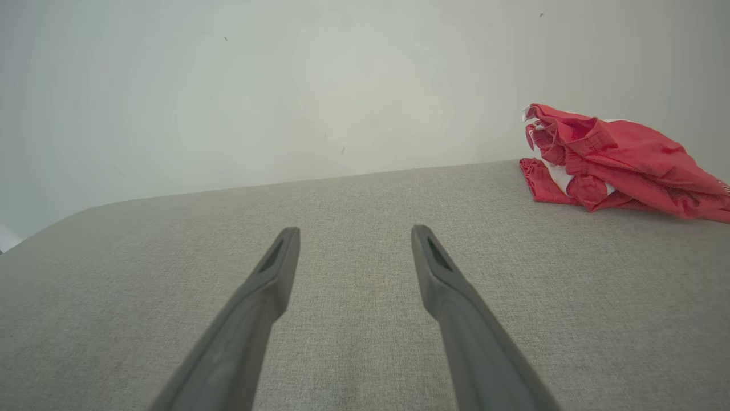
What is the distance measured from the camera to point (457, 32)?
1.632 ft

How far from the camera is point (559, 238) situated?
25.7cm

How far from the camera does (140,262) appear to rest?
0.290 metres

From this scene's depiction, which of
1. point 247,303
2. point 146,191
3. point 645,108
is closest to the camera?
point 247,303

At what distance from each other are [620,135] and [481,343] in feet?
1.237

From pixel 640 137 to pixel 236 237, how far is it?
468 mm

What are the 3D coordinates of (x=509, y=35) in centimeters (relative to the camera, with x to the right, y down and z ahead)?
(25.9, -34.5, 49.3)

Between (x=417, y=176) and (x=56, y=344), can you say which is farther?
(x=417, y=176)

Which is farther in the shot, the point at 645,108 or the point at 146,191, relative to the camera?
the point at 146,191

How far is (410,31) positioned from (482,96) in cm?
18.3

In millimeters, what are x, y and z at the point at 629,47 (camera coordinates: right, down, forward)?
(478, -327, 480)

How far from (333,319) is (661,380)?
0.658ft

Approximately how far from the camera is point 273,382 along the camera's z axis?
17.5 centimetres

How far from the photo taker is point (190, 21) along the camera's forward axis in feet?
1.703

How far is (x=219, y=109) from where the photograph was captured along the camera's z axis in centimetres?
60.1

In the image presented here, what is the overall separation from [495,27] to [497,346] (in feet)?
1.990

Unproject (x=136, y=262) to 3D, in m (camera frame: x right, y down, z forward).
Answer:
(-0.243, 0.037, 0.291)

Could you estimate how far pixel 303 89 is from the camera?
567 mm

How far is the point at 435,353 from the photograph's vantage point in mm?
180

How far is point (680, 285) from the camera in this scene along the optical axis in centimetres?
19.8

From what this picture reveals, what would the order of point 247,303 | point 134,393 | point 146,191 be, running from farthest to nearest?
point 146,191 → point 134,393 → point 247,303

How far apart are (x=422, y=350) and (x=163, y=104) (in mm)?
727
